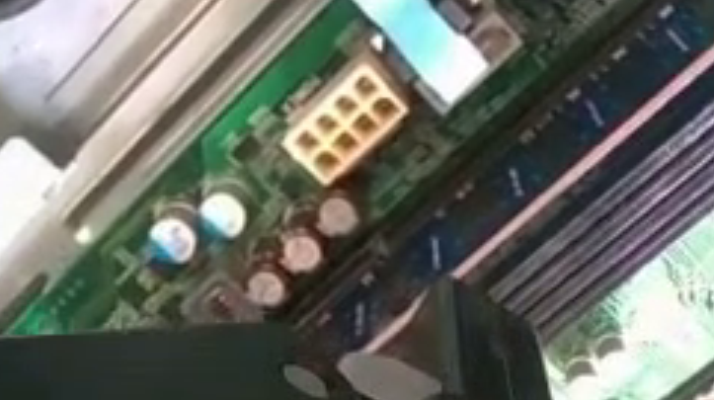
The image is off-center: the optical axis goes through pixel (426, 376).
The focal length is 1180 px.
Give three numbers, x, y, z, in inches: the position of the small pale connector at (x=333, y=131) relative to the camera, with axes x forward, y left, z up.
Answer: (7.2, 0.6, 1.5)
